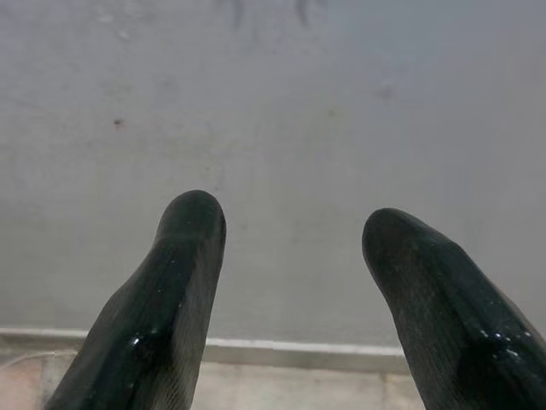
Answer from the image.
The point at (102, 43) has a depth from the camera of 50 cm.
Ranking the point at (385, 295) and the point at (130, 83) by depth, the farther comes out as the point at (130, 83).
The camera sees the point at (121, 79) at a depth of 53 cm.
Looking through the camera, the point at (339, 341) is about 85 cm away.
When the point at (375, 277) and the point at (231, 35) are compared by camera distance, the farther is the point at (231, 35).
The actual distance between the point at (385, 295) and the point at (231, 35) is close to 48 cm.
